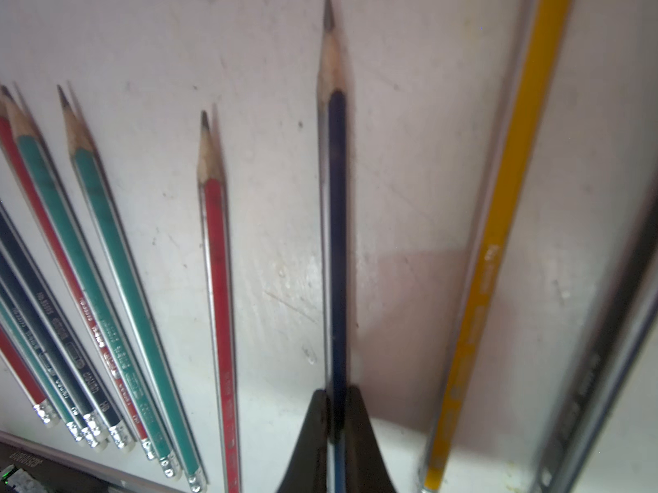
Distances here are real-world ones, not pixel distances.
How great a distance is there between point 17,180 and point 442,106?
0.170m

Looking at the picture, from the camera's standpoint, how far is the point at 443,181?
6.5 cm

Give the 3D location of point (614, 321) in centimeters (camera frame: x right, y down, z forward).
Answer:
(6.6, 1.6, 6.1)

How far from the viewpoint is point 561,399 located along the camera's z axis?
0.071 meters

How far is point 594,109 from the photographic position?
5.1 centimetres

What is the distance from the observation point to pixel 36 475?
0.232 m

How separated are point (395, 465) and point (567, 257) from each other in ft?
0.292

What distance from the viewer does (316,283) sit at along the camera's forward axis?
0.088m

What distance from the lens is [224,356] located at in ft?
0.367

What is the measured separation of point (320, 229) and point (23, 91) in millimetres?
124

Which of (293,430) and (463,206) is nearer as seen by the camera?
(463,206)

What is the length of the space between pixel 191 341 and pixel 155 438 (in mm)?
73

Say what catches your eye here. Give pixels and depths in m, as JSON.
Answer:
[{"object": "bare-tipped dark-blue pencil", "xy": [337, 214], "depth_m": 0.075}]

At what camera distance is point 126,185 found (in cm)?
10.3

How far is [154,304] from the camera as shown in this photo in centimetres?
12.1

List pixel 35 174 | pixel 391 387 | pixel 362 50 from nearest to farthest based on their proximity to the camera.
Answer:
1. pixel 362 50
2. pixel 391 387
3. pixel 35 174

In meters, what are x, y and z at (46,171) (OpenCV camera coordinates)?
(-0.112, -0.028, 0.114)

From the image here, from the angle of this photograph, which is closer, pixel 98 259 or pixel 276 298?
pixel 276 298
